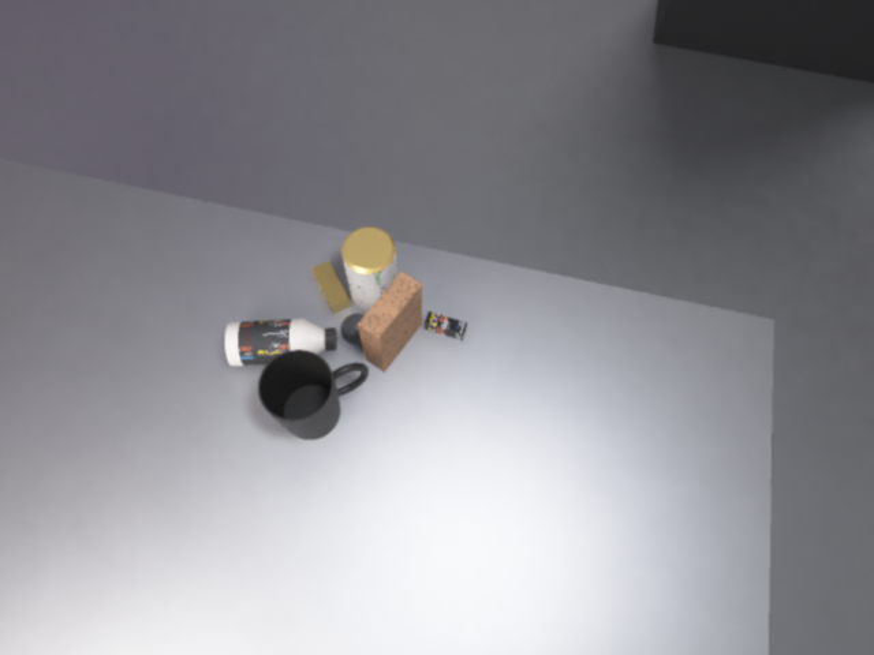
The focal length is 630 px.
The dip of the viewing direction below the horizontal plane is 67 degrees.
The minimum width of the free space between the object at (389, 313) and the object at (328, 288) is 6.4 cm.
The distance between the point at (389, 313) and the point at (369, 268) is 6.4 cm.
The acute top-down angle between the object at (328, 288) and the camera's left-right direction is 62 degrees.
